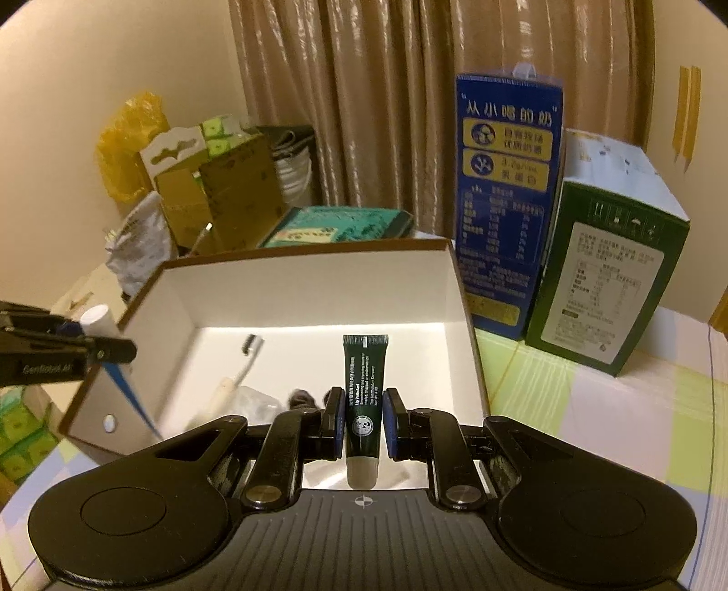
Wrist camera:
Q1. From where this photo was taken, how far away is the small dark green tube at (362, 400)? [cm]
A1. 12.0 centimetres

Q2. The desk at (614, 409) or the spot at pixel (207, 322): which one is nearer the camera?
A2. the desk at (614, 409)

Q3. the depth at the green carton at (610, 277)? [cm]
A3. 24.8 centimetres

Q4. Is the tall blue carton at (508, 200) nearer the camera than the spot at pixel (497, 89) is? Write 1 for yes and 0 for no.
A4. 0

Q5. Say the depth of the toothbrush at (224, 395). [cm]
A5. 34.2 centimetres

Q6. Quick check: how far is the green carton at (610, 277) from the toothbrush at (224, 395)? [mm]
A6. 408 millimetres

